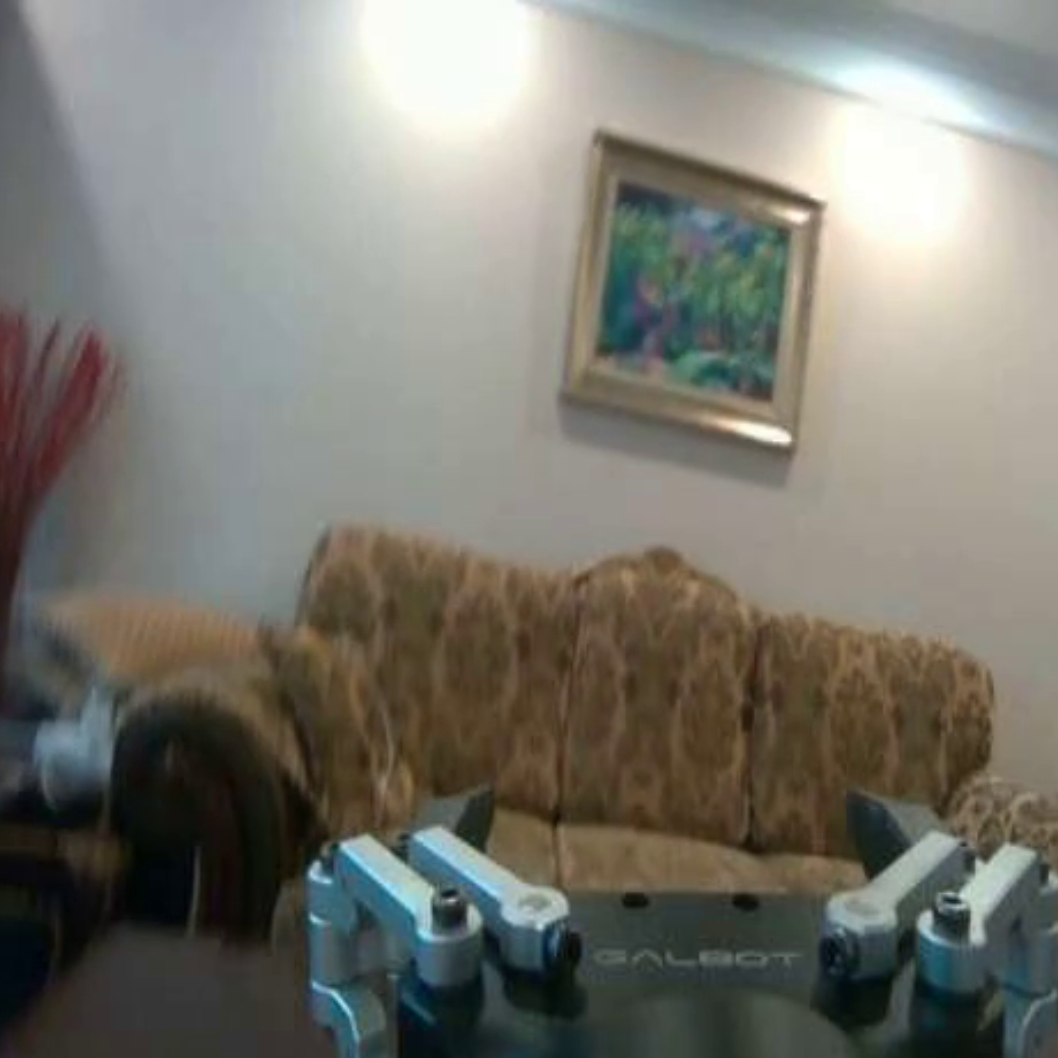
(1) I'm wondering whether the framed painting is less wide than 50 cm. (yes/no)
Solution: no
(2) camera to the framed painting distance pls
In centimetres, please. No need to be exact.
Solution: 240 cm
